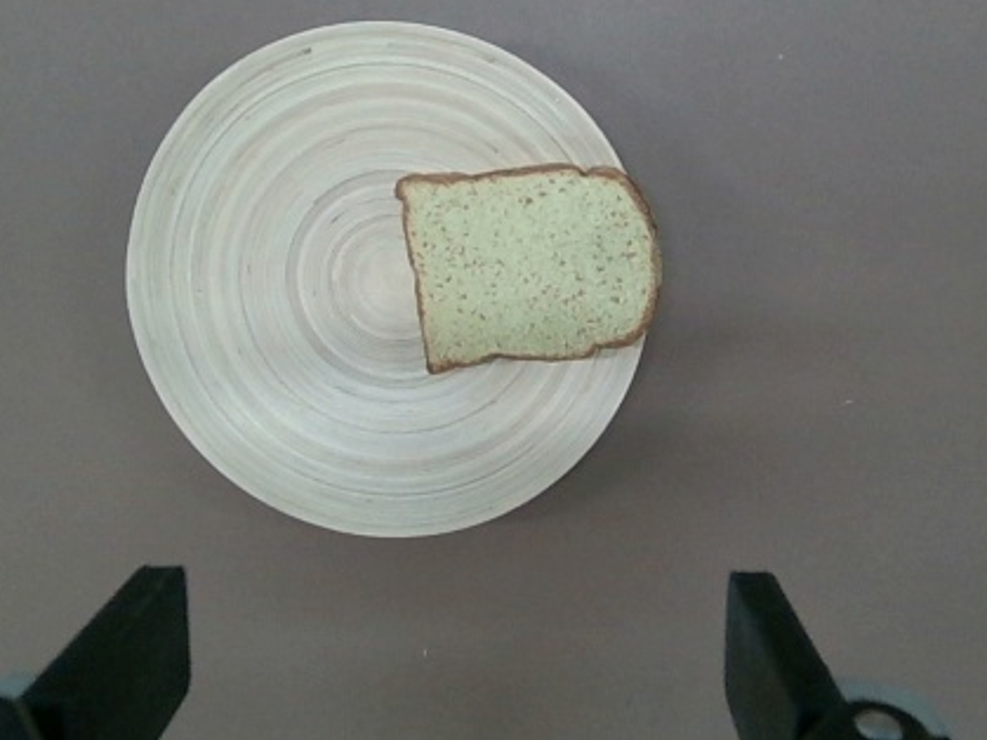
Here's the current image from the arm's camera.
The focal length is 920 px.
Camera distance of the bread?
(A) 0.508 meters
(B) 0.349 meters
A
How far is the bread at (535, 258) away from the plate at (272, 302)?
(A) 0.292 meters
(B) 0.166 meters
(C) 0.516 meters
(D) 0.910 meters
B
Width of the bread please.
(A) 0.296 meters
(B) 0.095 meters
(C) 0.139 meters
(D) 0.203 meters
C
